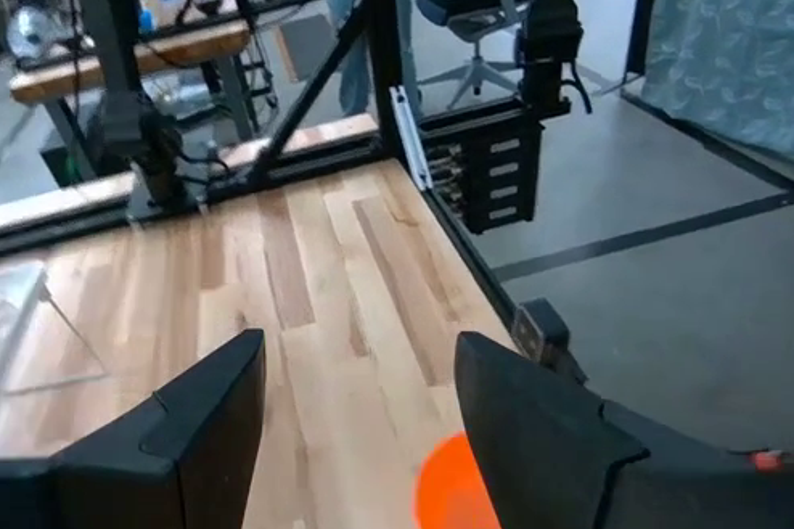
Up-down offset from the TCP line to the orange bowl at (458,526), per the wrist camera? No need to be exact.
25 centimetres down
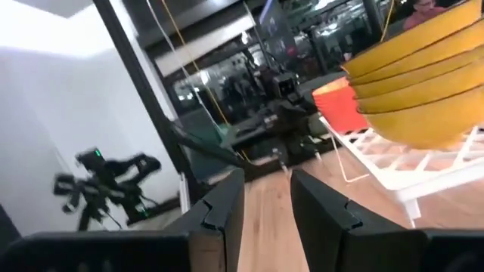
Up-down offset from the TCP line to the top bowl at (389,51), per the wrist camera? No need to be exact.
5 centimetres up
